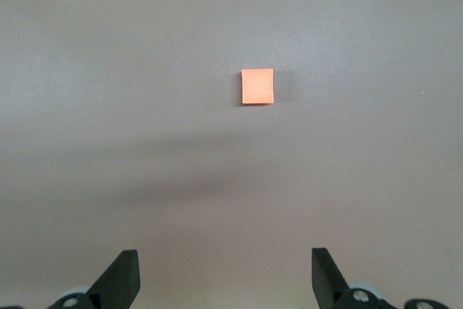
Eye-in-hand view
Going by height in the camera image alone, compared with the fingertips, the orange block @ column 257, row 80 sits higher.
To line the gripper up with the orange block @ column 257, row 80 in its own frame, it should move 4 centimetres to the right and 14 centimetres up.
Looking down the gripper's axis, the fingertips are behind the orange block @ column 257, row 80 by 42 centimetres.
